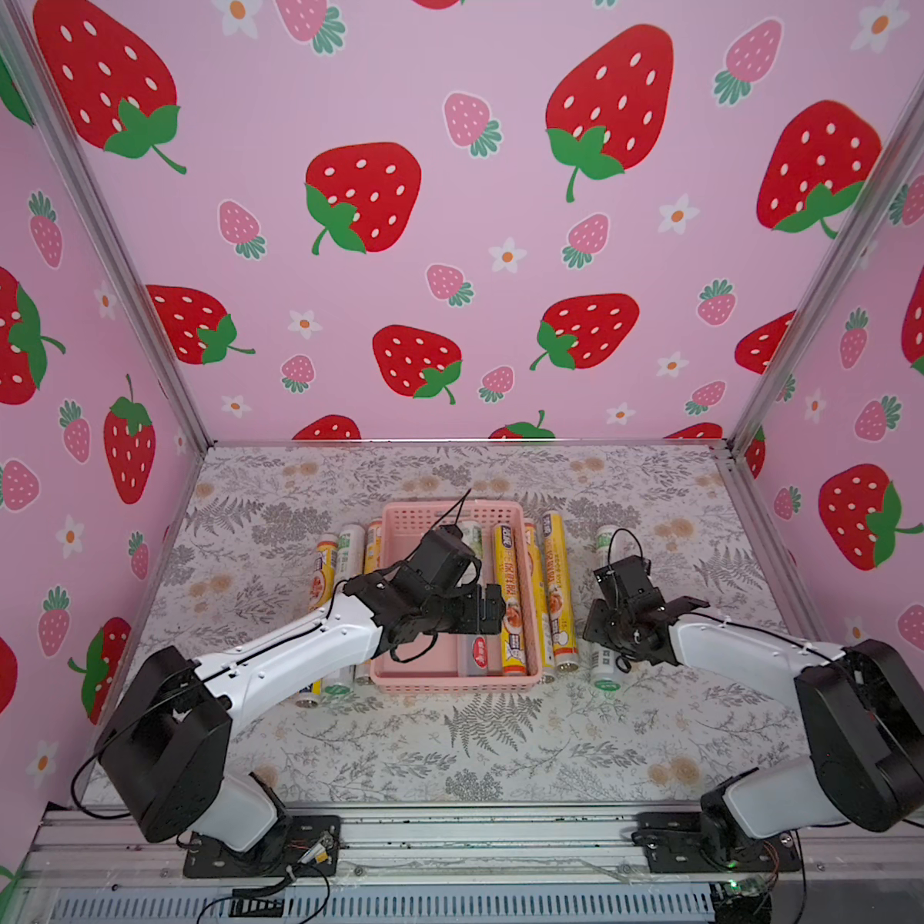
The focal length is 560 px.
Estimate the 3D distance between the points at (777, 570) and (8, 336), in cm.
128.4
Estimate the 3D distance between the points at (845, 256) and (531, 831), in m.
1.019
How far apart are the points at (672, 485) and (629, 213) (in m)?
0.537
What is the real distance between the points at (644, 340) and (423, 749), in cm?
83.3
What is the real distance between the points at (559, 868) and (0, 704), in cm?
74.6
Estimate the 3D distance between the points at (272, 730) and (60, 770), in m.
0.291
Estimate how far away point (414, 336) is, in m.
1.077
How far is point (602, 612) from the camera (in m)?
0.853
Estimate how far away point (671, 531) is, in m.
1.094
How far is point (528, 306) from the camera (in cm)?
102.8
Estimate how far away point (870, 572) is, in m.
0.893
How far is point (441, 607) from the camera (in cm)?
70.0
